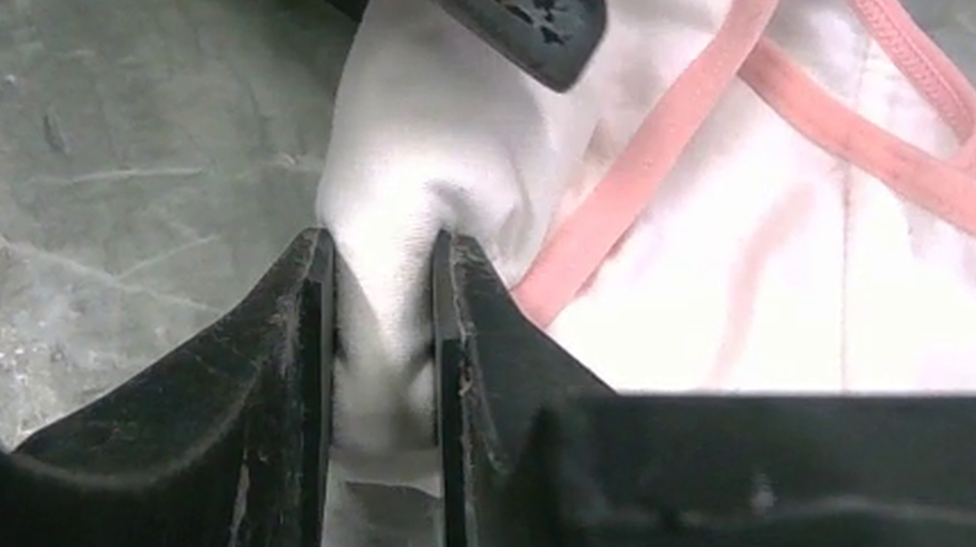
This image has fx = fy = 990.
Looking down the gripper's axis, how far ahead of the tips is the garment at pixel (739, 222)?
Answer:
About 1.7 centimetres
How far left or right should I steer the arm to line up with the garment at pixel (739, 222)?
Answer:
Right by 5.8 centimetres
